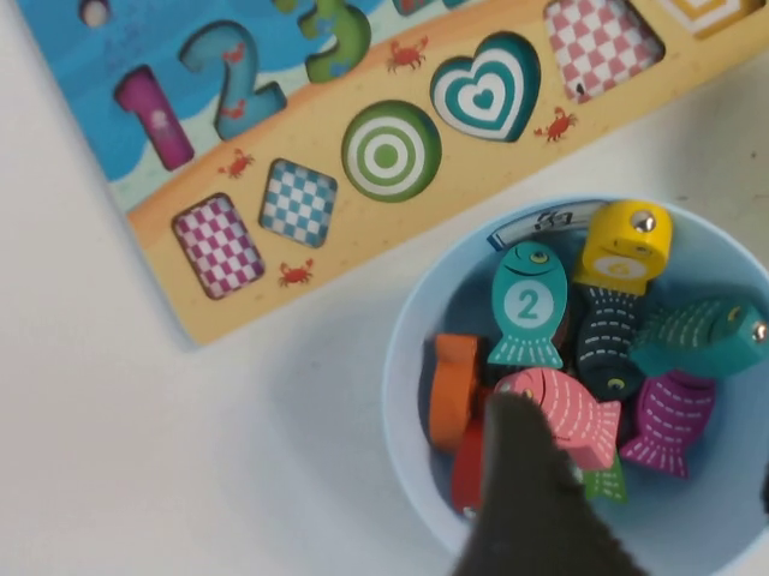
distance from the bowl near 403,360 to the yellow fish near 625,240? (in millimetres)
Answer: roughly 74 millimetres
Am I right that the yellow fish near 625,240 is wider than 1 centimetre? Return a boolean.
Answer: True
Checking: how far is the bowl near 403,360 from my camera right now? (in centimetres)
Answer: It's roughly 22.5 centimetres from the lens.
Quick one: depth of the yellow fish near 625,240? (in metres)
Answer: The camera is 0.205 metres from the yellow fish near 625,240.
